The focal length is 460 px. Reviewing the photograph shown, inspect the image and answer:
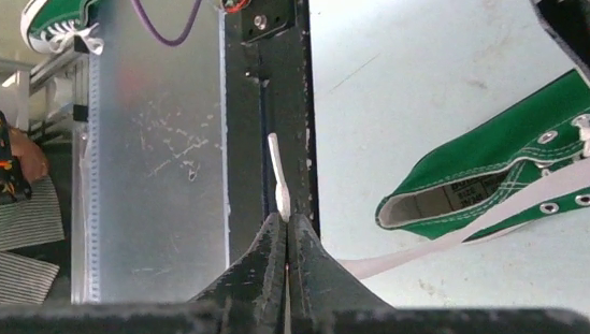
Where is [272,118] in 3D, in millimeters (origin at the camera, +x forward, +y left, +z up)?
(463, 23, 48)

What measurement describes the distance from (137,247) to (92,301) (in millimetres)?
178

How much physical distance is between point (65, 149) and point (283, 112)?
588mm

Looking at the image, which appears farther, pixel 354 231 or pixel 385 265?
pixel 354 231

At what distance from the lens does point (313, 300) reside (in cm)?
8.1

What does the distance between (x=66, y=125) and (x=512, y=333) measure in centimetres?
89.6

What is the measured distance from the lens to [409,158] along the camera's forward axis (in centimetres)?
35.6

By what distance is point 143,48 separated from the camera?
65.9cm

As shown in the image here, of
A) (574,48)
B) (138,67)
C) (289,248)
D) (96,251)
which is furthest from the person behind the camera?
(96,251)

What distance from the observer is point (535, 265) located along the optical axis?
291 millimetres

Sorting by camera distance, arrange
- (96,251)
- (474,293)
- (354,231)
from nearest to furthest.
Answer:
(474,293)
(354,231)
(96,251)

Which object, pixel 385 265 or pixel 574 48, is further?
pixel 385 265

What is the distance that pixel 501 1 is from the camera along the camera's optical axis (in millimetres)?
312

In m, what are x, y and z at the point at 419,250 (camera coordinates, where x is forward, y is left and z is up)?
(0.339, -0.091, -0.061)

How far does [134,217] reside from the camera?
65.2 centimetres

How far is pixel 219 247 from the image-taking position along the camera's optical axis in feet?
1.679

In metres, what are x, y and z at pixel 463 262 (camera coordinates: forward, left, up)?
(0.323, -0.117, -0.067)

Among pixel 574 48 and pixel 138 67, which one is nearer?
pixel 574 48

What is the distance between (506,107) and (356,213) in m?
0.144

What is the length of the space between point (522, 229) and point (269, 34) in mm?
296

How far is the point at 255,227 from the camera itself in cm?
47.2

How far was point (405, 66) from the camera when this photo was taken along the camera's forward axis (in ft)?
1.189

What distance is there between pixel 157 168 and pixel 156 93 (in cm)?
10.1
